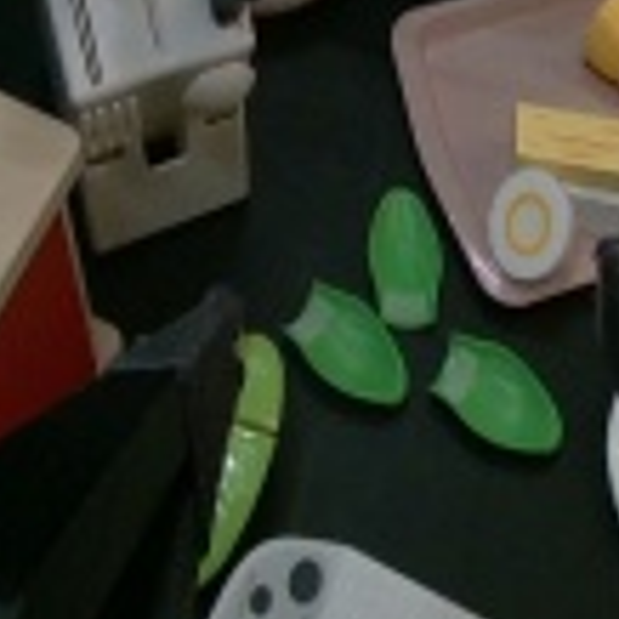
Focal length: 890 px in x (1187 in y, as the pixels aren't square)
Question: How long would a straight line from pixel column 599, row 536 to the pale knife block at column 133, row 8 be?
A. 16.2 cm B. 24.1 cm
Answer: B

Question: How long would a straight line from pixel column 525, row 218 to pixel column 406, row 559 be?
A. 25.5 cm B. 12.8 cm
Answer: B

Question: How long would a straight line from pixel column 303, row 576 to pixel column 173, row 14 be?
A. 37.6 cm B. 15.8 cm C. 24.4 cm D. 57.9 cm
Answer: B

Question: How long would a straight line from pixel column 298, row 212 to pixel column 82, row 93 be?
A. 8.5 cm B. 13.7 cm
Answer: B

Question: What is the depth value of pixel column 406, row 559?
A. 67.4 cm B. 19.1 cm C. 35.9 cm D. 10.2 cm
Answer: C

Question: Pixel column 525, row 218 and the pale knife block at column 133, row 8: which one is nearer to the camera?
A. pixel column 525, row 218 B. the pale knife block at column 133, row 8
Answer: B

